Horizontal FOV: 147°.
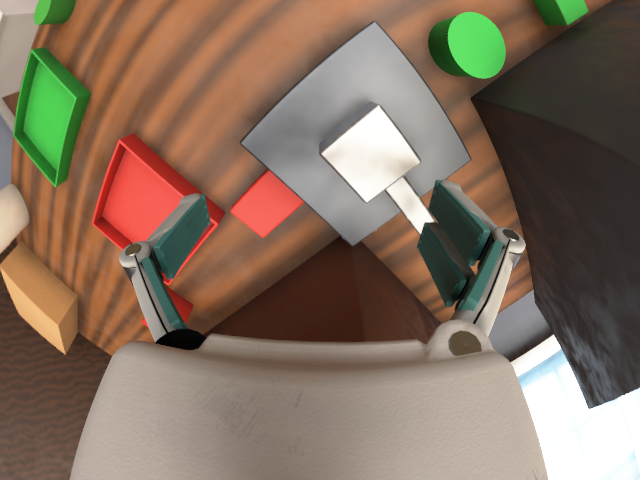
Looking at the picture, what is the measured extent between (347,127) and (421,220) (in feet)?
0.27

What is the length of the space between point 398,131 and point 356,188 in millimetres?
42

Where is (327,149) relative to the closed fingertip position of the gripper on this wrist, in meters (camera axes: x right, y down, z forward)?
(0.006, -0.034, 0.001)

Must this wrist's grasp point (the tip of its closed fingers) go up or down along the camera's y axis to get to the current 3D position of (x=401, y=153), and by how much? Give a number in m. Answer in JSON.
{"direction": "up", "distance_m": 0.033}

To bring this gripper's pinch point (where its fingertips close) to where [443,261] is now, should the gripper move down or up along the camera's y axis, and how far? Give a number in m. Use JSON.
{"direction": "down", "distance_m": 0.026}

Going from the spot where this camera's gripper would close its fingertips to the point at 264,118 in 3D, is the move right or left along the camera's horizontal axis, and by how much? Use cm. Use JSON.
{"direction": "left", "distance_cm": 3.4}

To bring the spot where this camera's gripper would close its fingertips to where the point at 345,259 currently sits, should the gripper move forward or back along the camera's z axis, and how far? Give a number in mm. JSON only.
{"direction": "forward", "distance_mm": 72}

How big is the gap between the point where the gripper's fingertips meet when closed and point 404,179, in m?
0.06

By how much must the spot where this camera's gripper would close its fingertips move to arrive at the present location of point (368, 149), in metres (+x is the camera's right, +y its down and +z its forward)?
(0.028, -0.034, 0.001)

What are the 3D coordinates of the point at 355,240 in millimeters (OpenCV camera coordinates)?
(29, 0, 200)

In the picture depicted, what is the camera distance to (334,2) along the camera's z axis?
0.12 metres

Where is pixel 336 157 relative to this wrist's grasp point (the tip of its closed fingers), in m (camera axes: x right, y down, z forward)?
(0.011, -0.030, 0.004)

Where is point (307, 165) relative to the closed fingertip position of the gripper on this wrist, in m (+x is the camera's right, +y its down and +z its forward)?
(-0.007, -0.034, 0.034)

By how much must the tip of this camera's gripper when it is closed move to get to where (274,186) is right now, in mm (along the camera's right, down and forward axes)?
(-34, -26, 62)

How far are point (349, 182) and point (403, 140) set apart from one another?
0.04 metres

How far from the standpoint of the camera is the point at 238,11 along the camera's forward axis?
11.9 centimetres

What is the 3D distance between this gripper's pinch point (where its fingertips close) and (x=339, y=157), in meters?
0.03

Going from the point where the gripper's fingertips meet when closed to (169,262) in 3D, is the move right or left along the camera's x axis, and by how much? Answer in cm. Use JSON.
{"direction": "left", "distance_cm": 6.1}

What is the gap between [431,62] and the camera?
5.54 inches

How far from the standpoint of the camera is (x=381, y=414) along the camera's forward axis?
2.9 centimetres
